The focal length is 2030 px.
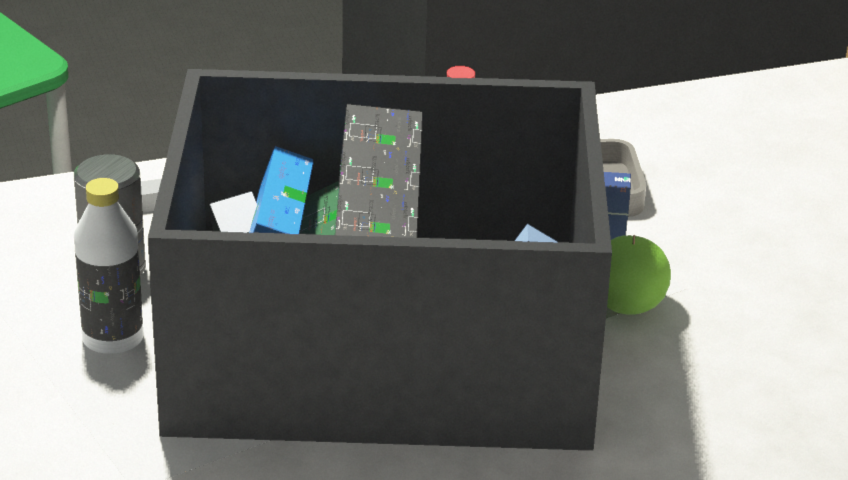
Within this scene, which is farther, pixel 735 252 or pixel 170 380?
pixel 735 252

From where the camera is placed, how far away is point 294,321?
70.62 inches

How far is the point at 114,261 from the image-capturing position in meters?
1.915

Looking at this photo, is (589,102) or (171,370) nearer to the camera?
(171,370)

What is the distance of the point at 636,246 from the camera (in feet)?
6.616

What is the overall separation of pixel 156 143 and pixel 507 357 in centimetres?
193.9

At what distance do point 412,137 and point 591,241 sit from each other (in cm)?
22.0

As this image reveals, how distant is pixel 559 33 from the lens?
10.569 feet

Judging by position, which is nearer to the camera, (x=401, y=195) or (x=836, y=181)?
(x=401, y=195)

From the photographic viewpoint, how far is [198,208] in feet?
6.597

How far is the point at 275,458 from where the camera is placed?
184.8 cm

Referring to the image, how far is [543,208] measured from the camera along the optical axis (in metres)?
2.063

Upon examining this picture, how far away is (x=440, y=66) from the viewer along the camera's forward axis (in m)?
3.183

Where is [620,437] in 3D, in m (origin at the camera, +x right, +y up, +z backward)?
(0.182, -0.183, -1.886)

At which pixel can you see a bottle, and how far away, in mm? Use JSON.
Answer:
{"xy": [108, 272], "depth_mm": 1919}

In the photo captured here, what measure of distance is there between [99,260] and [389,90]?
0.328 m

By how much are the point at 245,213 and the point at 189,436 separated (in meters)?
0.231

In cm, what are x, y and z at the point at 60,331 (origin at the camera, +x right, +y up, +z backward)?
(-35.8, -9.0, -200.0)
